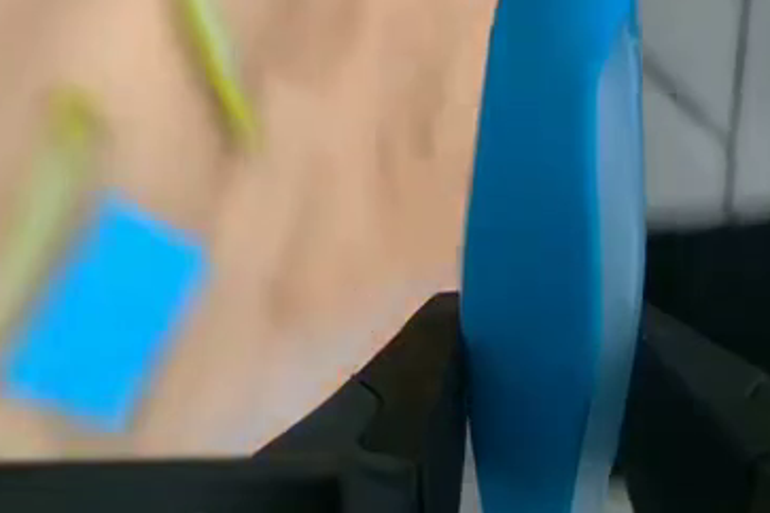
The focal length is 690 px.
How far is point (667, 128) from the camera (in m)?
2.24
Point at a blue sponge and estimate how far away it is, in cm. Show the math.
Pixel: (98, 331)
Opposite edges: (57, 409), (155, 221)
Span in pixels = sqrt((155 - 57)^2 + (409 - 221)^2) = 212 px
Physical span: about 10.5 cm
Depth = focal length * physical span / span in pixels = 690 * 10.5 / 212 = 34.2 cm
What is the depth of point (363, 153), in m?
0.49
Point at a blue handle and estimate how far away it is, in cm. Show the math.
Pixel: (554, 204)
Opposite edges: (472, 202), (644, 214)
Span in pixels = sqrt((644 - 472)^2 + (214 - 202)^2) = 172 px
Physical span: about 2.1 cm
Depth = focal length * physical span / span in pixels = 690 * 2.1 / 172 = 8.4 cm
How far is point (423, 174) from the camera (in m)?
0.53
